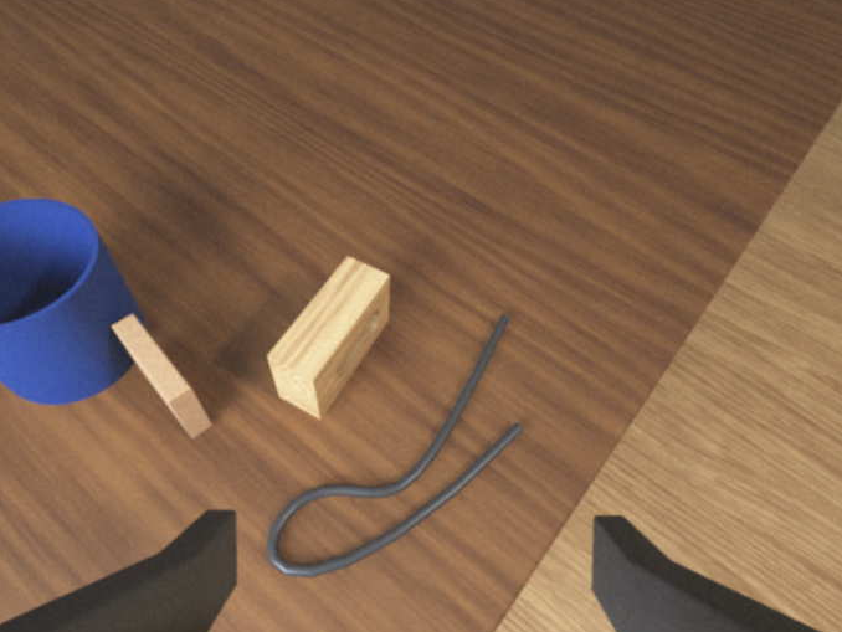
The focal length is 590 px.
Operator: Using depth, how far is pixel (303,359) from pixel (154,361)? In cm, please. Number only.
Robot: 7.7
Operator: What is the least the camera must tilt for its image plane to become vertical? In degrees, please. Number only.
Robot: 55
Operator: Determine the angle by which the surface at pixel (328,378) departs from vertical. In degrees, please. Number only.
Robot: 0
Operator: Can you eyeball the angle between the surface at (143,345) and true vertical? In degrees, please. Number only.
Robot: 90
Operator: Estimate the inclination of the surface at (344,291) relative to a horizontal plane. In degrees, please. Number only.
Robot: 0
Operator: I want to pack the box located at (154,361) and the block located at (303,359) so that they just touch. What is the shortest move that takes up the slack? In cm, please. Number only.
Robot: 4.1
